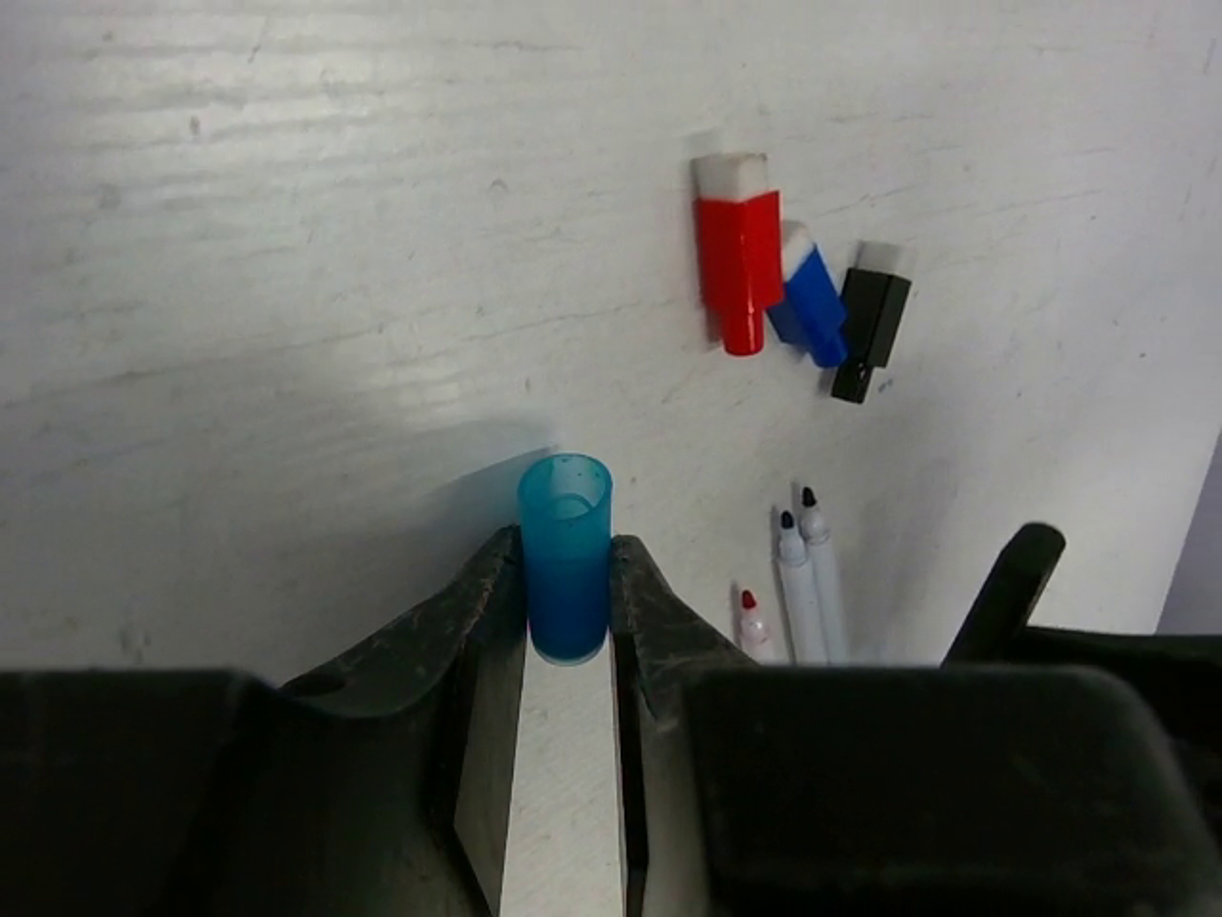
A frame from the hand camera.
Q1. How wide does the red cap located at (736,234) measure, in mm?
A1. 16 millimetres

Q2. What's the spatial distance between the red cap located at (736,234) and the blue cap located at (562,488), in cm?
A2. 6.2 centimetres

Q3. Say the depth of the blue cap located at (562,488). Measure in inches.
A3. 5.2 inches

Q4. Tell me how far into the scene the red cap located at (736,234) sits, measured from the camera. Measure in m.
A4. 0.148 metres

